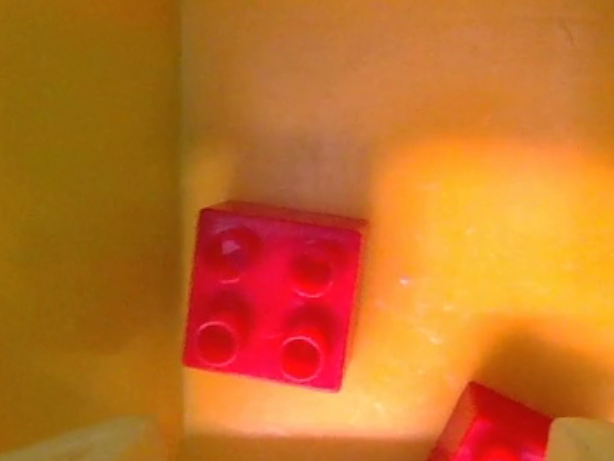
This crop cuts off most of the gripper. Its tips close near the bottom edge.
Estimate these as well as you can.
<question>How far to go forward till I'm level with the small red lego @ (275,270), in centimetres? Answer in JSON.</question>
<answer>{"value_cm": 4.1}</answer>
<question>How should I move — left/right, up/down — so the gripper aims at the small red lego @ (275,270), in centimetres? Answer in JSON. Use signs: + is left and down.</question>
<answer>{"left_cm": 1.4, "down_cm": -0.3}</answer>
